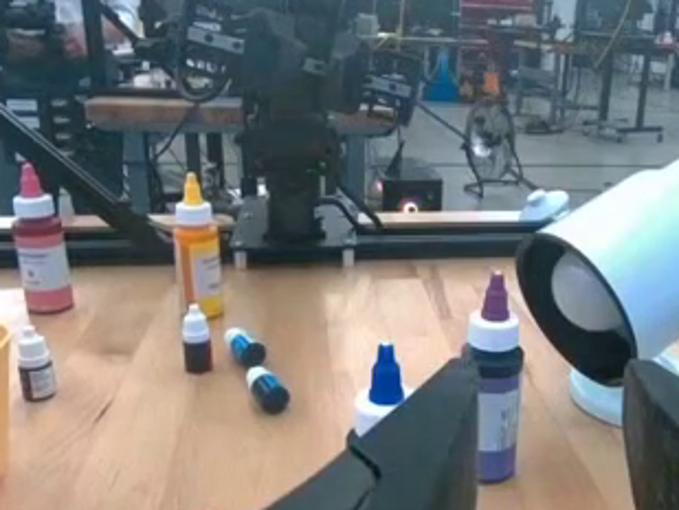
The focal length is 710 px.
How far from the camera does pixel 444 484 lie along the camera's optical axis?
7.4cm

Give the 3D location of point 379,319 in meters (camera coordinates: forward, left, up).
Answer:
(0.605, -0.035, -0.055)

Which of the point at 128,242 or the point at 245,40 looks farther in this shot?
the point at 128,242

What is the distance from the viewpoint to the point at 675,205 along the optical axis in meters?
0.401

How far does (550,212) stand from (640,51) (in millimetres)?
3676

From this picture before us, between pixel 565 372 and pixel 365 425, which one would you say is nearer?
pixel 365 425

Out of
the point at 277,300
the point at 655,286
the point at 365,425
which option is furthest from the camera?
the point at 277,300

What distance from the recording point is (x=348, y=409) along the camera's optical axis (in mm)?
466

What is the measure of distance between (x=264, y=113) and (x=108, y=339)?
247 mm

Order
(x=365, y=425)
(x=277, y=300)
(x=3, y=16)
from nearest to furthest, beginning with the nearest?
1. (x=365, y=425)
2. (x=277, y=300)
3. (x=3, y=16)

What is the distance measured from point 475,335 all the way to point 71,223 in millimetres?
550

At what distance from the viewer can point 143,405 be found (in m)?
0.479

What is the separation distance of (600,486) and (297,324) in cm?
29.5

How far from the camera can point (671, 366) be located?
47.2 cm

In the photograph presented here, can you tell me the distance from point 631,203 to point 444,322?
0.225m

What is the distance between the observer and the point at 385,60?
0.670m

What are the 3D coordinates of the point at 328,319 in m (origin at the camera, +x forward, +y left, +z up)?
(0.607, 0.007, -0.054)

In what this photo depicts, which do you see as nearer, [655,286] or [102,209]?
[655,286]

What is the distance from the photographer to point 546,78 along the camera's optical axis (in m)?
4.027

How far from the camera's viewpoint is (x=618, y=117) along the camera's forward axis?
405.2 cm

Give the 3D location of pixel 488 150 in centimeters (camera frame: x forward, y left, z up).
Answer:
(372.1, -79.1, 55.1)

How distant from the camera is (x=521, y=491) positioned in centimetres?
37.3

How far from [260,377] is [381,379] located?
204mm
